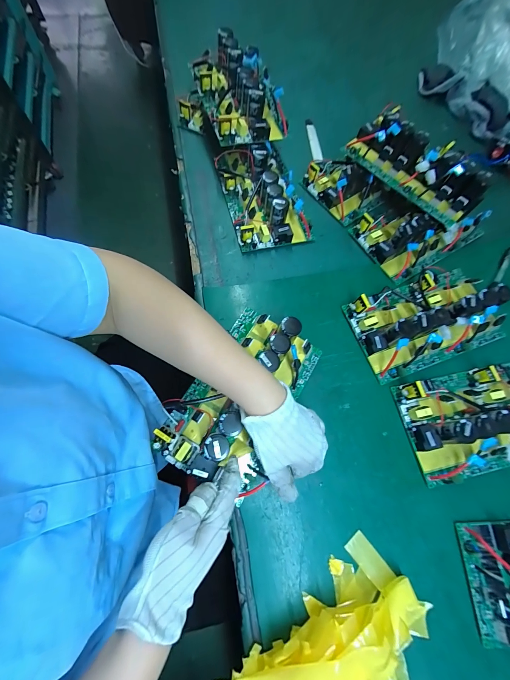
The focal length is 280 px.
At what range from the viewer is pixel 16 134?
117.3 centimetres

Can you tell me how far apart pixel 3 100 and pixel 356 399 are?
67.04 inches

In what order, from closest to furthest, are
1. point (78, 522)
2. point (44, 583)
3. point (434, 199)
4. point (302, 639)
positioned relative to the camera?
point (44, 583)
point (78, 522)
point (302, 639)
point (434, 199)

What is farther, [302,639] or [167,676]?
[167,676]

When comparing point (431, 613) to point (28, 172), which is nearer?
point (431, 613)

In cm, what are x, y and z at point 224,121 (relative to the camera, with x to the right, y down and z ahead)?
(-5.2, -37.2, 47.0)

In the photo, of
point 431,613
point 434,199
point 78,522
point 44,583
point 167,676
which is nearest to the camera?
point 44,583

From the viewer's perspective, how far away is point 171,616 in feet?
0.741

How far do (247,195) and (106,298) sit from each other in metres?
0.361

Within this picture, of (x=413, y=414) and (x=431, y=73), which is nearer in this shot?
(x=413, y=414)

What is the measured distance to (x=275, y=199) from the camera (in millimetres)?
463

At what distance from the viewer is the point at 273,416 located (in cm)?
28.1

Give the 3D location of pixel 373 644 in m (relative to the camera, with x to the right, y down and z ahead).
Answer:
(0.113, 0.293, 0.265)

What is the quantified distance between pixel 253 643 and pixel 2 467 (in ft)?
1.061

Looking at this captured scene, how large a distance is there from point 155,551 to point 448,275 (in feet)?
1.913

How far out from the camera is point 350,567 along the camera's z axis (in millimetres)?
337

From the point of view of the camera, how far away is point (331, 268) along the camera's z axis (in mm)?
492

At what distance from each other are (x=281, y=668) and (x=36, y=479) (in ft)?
0.960

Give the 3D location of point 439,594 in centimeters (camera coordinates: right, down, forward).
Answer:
(22.5, 31.1, 33.7)

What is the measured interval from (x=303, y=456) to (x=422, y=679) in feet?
0.932

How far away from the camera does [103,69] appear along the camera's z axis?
1.963 metres

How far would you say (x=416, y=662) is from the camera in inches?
12.13

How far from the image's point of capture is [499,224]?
0.557 m
